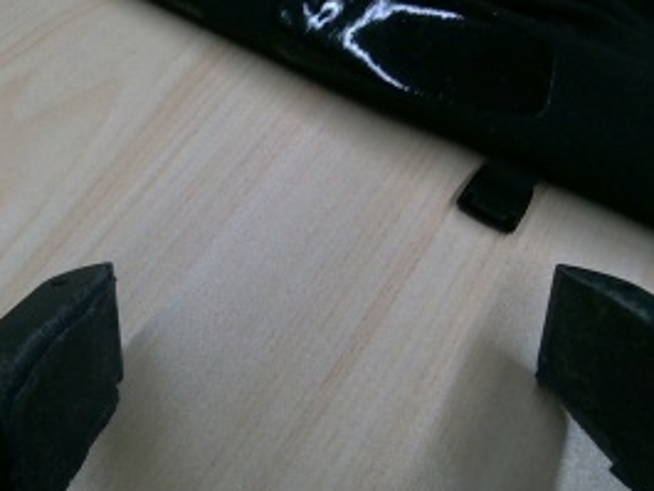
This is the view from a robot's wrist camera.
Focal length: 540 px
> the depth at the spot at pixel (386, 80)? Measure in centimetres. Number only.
13.4
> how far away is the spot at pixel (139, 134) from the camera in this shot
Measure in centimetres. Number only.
12.9
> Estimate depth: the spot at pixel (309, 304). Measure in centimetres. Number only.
11.1
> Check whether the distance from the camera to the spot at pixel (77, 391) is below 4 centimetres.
nope
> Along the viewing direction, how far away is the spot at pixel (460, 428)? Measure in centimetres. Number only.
10.2
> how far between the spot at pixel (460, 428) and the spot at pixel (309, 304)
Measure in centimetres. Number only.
3.7
